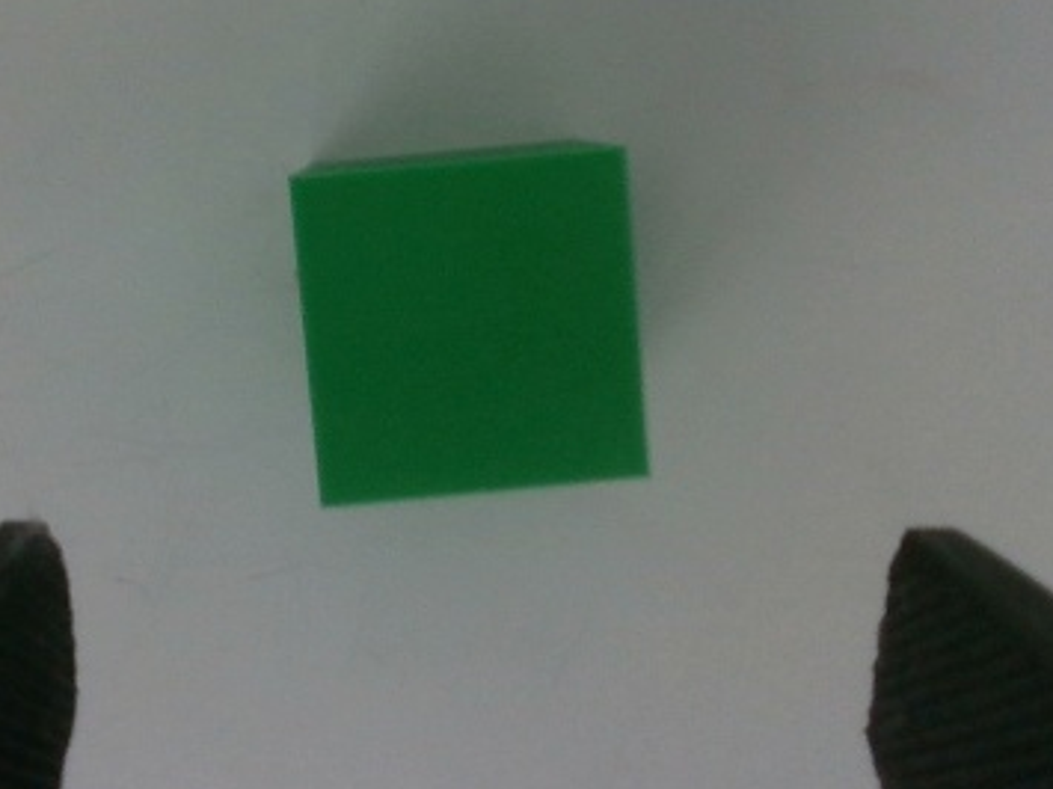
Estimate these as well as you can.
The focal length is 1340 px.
**How far away from the viewer does the green cube sit?**
19.6 cm.

**Give your best guess for how wide the green cube is.**
4.9 cm.

